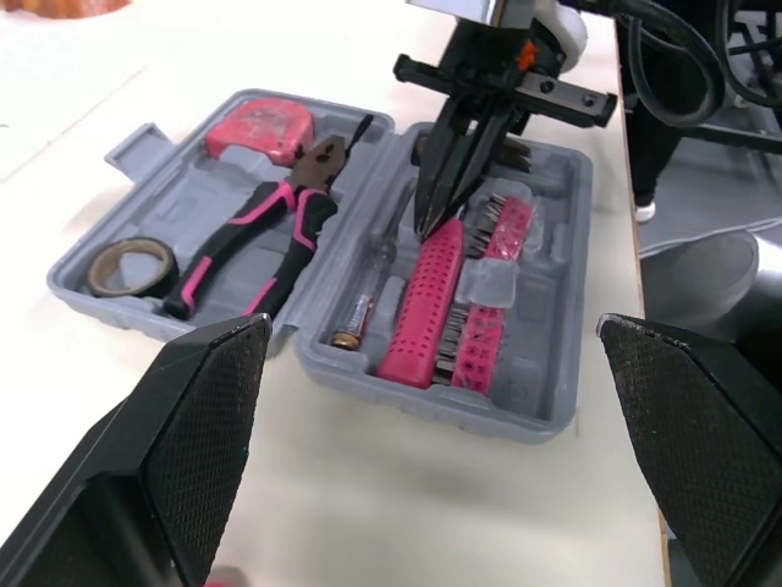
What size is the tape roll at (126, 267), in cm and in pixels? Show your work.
Physical span ≈ 4.3 cm
Edges: (89, 267), (177, 267)
Span in the image = 177 - 89 = 88 px
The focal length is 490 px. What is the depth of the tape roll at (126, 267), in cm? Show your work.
Depth = focal length * physical span / span in the image = 490 * 4.3 / 88 = 23.9 cm
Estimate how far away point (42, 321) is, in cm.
23.2
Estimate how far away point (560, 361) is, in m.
0.212
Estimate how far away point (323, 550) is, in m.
0.175
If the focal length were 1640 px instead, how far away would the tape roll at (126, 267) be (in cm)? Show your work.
Depth = focal length * physical span / span in the image = 1640 * 4.3 / 88 = 80.1 cm
